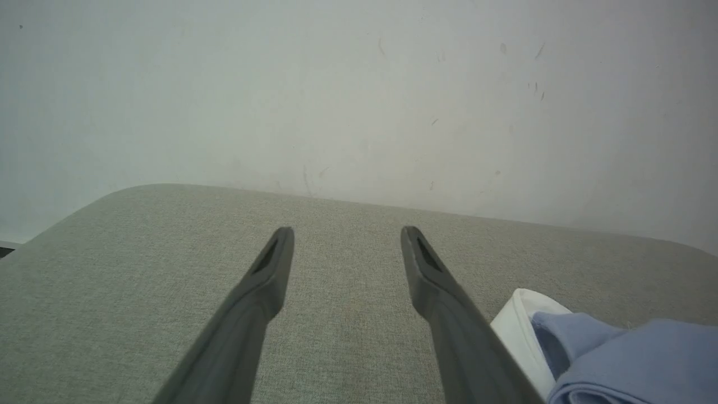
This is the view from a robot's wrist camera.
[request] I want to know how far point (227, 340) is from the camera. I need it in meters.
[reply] Its depth is about 0.060 m.
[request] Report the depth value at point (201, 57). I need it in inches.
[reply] Approximately 18.5 in.
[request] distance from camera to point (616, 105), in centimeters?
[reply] It's roughly 47.4 cm from the lens.
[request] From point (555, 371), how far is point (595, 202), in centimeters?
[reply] Roughly 54.6 cm.
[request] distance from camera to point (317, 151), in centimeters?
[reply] Maybe 55.0 cm.
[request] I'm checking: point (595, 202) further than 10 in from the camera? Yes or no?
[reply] yes
